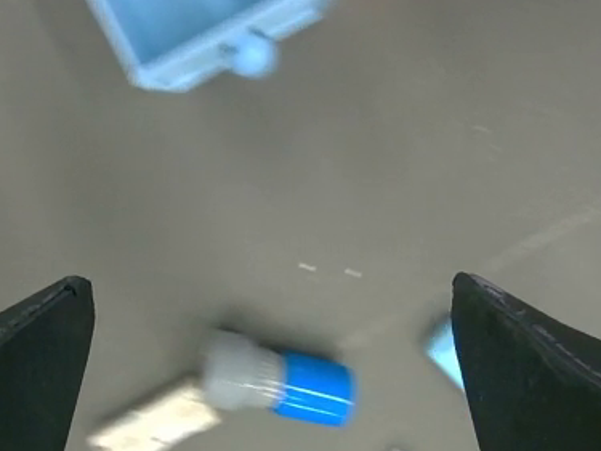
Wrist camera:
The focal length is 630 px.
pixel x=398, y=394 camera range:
303 mm
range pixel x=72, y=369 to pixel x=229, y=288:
153 mm
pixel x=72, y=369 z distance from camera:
133 mm
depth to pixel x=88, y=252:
276 mm
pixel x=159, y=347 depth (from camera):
286 mm
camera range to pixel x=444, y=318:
299 mm
